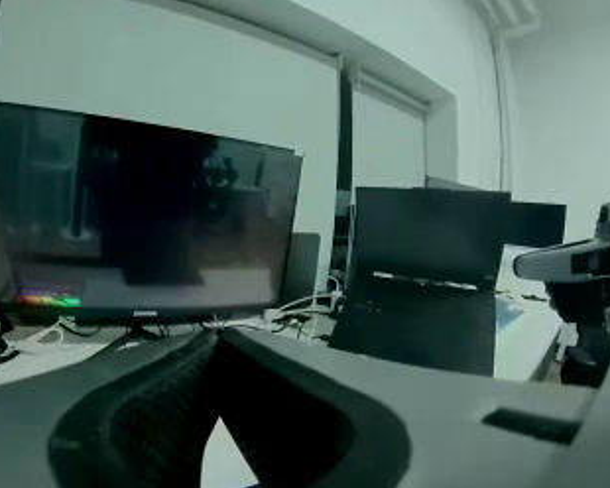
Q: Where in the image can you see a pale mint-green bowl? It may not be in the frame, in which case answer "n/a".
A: n/a
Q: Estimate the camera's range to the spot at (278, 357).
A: 94 mm
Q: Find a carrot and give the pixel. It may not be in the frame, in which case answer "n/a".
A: n/a
